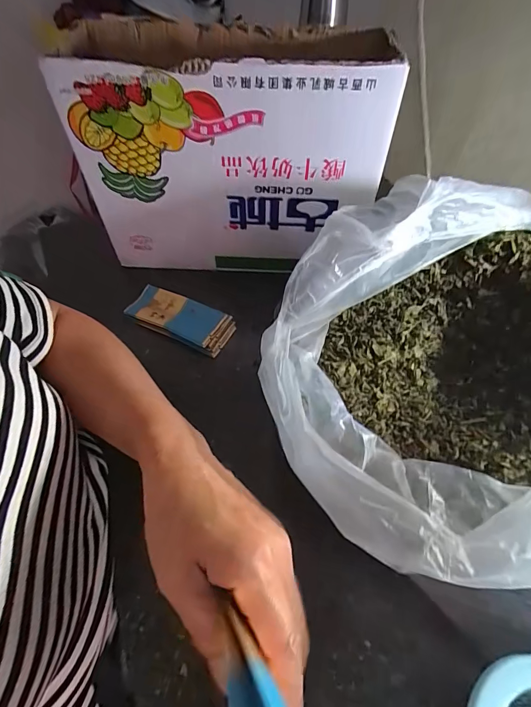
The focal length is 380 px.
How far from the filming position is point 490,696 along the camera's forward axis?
0.703ft

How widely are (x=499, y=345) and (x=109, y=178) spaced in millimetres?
464

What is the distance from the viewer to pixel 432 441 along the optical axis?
294 mm

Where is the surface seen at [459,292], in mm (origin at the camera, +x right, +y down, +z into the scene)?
(192, -60, 373)

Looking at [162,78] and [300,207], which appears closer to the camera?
[162,78]

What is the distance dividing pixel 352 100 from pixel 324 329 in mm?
242

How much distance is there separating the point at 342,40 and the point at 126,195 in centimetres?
30.3

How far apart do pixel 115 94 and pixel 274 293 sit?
310 millimetres

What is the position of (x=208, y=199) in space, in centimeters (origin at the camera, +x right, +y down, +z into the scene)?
(-7.1, -19.3, 47.2)

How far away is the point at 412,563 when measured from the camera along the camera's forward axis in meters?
0.22

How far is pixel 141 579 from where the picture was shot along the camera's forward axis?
1.066 ft

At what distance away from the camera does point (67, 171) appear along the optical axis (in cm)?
110.7

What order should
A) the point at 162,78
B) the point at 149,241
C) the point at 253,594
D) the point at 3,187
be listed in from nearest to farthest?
the point at 253,594, the point at 162,78, the point at 149,241, the point at 3,187

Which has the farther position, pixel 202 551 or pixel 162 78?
pixel 162 78

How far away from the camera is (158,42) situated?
0.42 meters

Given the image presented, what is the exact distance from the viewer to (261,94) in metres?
0.37

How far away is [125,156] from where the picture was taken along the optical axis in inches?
16.91

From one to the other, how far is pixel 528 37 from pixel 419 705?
56.1cm

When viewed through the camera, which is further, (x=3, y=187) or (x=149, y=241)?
(x=3, y=187)

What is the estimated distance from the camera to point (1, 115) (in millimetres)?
1006

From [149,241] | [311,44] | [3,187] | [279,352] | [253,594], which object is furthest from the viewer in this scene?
[3,187]

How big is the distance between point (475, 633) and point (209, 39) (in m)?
0.60

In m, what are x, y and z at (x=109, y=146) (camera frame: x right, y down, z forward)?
(-0.173, -0.230, 0.420)
